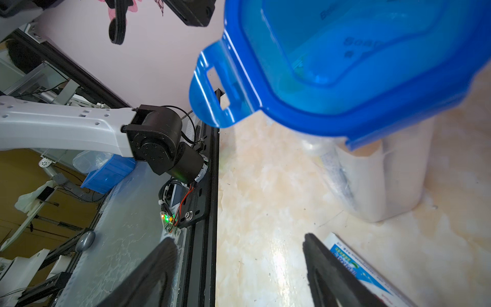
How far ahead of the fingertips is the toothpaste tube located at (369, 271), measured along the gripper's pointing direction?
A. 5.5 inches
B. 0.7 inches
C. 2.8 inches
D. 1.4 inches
B. 0.7 inches
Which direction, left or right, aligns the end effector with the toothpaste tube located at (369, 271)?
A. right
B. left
A. right
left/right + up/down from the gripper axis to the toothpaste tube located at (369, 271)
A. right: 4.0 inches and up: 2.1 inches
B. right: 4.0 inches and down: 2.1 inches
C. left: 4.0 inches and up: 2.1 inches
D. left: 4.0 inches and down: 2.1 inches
B. right: 4.0 inches and down: 2.1 inches
